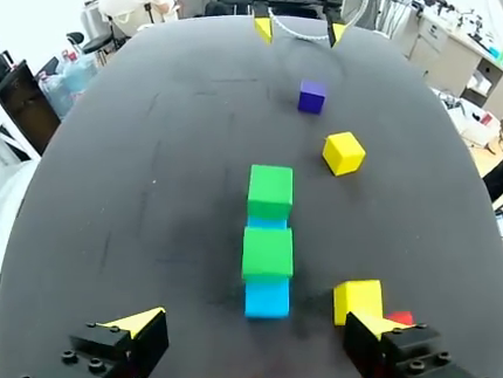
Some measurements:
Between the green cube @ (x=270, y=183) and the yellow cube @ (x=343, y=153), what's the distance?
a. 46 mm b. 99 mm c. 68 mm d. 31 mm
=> b
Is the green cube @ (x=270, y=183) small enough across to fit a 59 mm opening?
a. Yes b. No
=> a
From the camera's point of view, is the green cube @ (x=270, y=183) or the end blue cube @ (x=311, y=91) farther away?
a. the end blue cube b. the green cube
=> a
